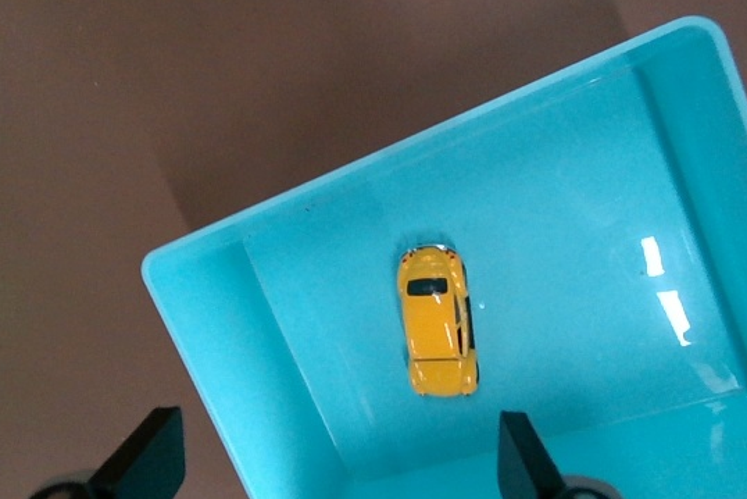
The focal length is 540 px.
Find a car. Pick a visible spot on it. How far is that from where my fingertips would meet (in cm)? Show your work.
Where the fingertips would meet: pixel (345, 423), depth: about 16.4 cm
Car: pixel (438, 339), depth: about 34.8 cm
Ahead = object depth - fingertip depth = 34.8 - 16.4 = 18.4 cm
Right of the fingertips: about 4.8 cm
Down from the fingertips: about 1.3 cm
Straight-line distance = sqrt(ahead^2 + right^2 + down^2) = sqrt(18.4^2 + 4.8^2 + 1.3^2) = 19.1 cm
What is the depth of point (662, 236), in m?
0.335
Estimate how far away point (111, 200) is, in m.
0.429
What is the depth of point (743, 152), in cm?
23.9
